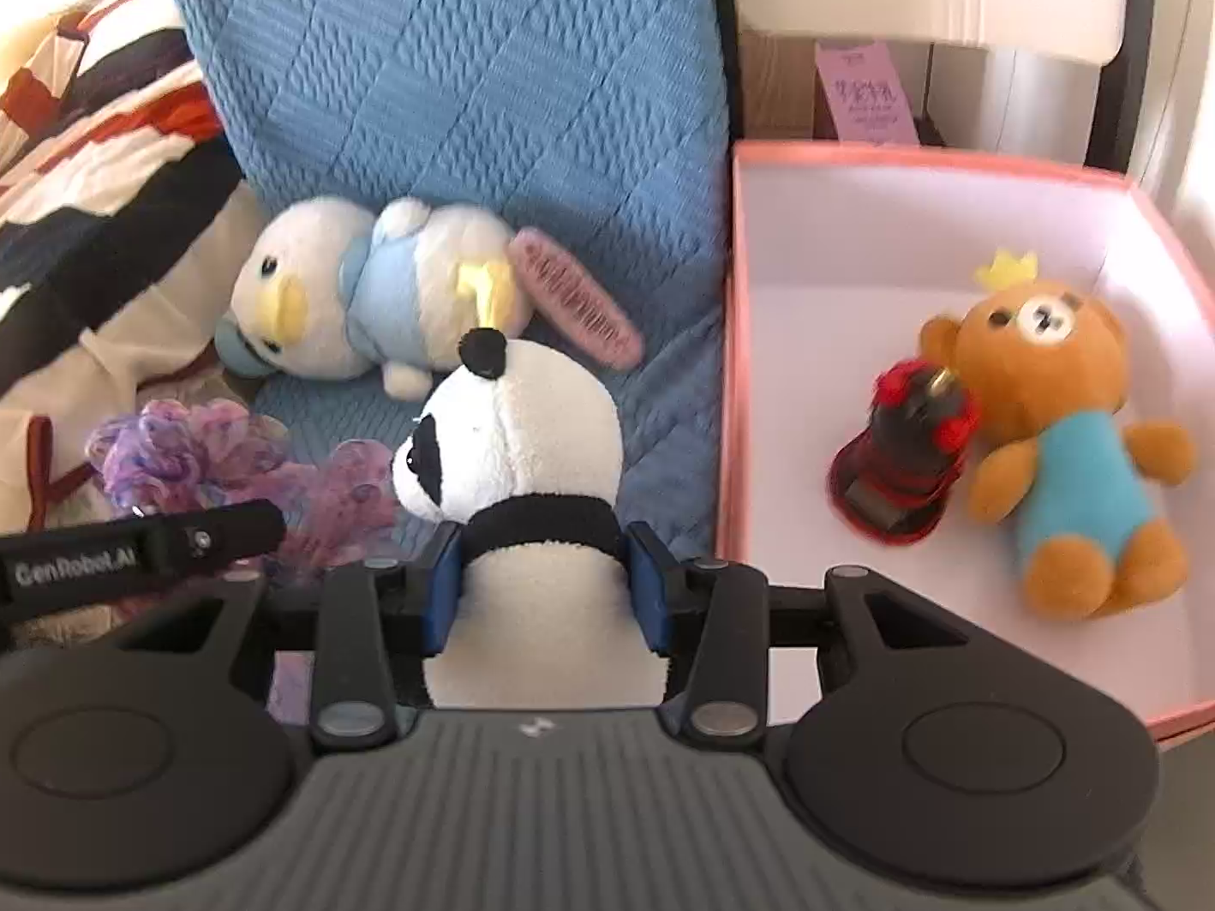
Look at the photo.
Say someone nudges the pink box near (x=855, y=242) straight toward the middle of the picture. Would it slide left or right?
[A] left
[B] right
=> [A]
If the small plush panda near (x=512, y=451) were nudged slightly to the left in the image, would the gap between it and the brown teddy bear near (x=1041, y=354) in the photo shrink?
[A] yes
[B] no
=> [B]
If the small plush panda near (x=512, y=451) and the brown teddy bear near (x=1041, y=354) got mixed up and traded places, where would the small plush panda near (x=512, y=451) sit relative to the brown teddy bear near (x=1041, y=354) afterward, right or left?
[A] left
[B] right
=> [B]
When adding a border on one side to centre the pink box near (x=855, y=242), which side gets the border, left or right?
[A] left
[B] right
=> [B]
If y increases upward from the bottom of the image, is the y of the pink comb near (x=579, y=308) minus the y of the blue quilted sofa seat near (x=503, y=32) negative or positive?
[A] negative
[B] positive
=> [A]
